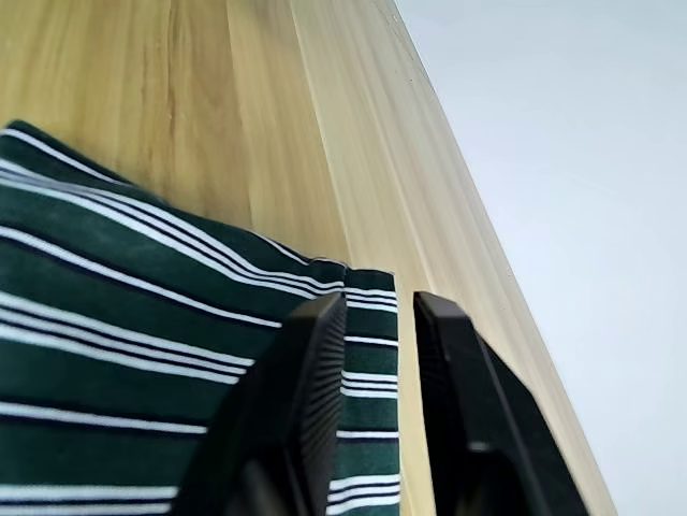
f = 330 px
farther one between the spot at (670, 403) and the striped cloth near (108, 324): The spot at (670, 403).
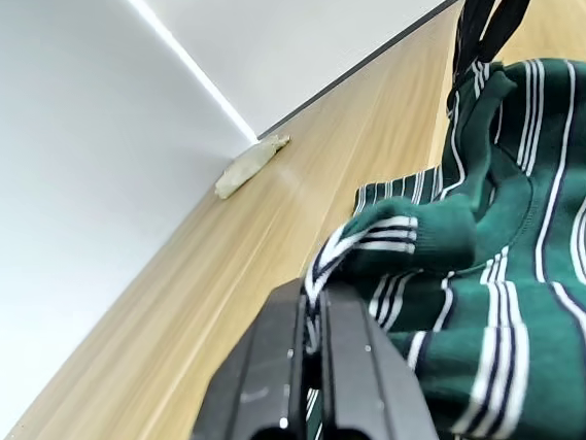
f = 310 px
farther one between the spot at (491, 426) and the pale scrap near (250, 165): The pale scrap near (250, 165).
